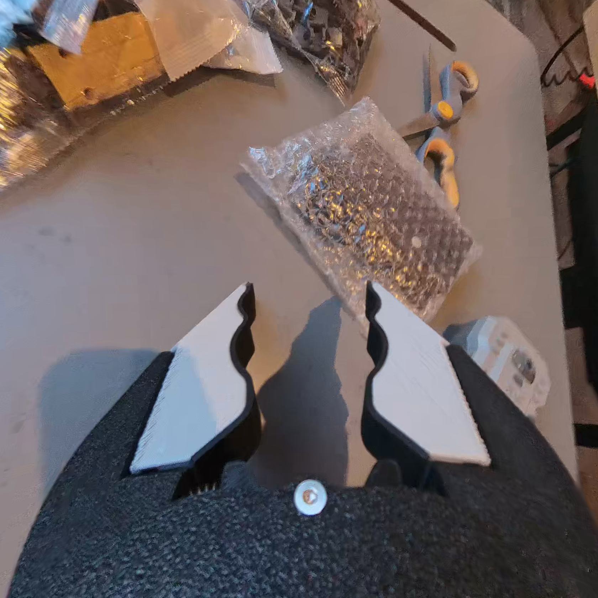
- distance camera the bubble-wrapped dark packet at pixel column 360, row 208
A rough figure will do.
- 17 centimeters.
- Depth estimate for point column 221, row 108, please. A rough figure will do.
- 19 centimeters.
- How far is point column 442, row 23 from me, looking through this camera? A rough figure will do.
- 34 centimeters.
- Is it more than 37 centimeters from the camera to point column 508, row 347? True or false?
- False.
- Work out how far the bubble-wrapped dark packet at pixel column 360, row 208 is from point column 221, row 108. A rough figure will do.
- 11 centimeters.
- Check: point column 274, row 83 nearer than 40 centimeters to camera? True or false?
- True.
